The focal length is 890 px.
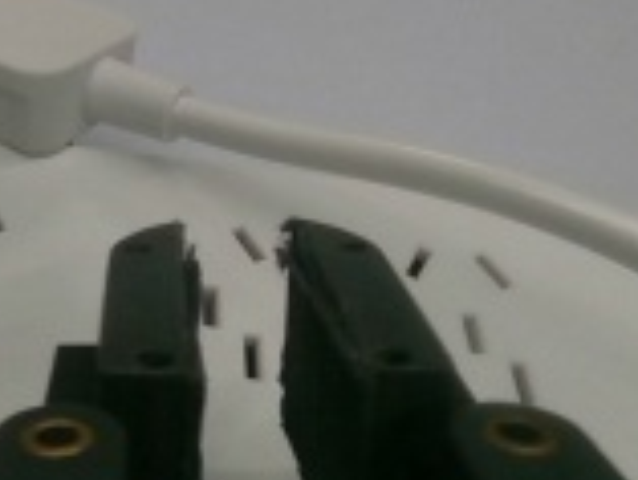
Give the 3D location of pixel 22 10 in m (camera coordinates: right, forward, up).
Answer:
(-0.056, 0.160, 0.044)

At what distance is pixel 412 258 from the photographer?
0.162 m

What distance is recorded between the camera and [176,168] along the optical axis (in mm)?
160

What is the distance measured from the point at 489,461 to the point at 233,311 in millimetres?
75

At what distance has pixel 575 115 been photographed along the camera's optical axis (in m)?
0.249

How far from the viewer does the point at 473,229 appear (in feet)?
0.561

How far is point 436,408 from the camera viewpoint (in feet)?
0.256

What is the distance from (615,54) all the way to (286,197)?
15.2 cm

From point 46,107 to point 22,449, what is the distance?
9.3 centimetres

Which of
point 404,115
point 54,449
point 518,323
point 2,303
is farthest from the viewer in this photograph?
point 404,115

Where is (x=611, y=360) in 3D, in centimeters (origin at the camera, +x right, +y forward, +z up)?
(4.7, 15.8, -2.0)

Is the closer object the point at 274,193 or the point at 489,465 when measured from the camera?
the point at 489,465

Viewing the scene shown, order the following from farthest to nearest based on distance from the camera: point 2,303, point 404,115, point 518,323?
point 404,115
point 518,323
point 2,303

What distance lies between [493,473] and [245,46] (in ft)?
0.589

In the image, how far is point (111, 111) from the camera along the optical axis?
0.154 meters

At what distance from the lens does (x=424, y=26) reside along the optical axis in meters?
0.261

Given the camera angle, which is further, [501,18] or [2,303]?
[501,18]

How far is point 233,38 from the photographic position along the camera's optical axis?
0.233 meters

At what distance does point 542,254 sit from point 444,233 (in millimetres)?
18

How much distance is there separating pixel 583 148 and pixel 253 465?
0.486 ft

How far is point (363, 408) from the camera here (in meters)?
0.077

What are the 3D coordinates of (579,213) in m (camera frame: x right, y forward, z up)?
(0.036, 0.135, 0.004)

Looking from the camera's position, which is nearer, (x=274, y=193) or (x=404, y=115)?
(x=274, y=193)
